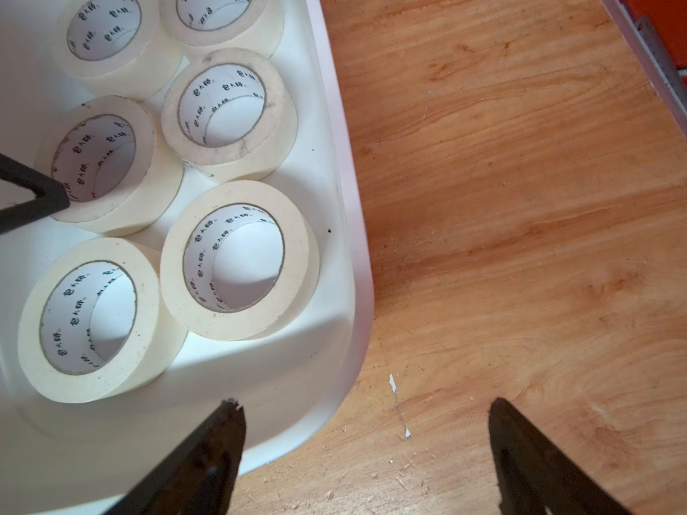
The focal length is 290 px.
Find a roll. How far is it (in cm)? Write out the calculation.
Pixel: (101, 337)
Opposite edges: (68, 250), (120, 393)
Size in pixels = sqrt((120 - 68)**2 + (393 - 250)**2) = 152 px
True size ~ 10.5 cm
Distance from the camera = focal length * true size / size in pixels = 290 * 10.5 / 152 = 20.0 cm
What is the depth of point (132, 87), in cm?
25.1
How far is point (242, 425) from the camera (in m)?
0.097
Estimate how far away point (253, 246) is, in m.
0.216
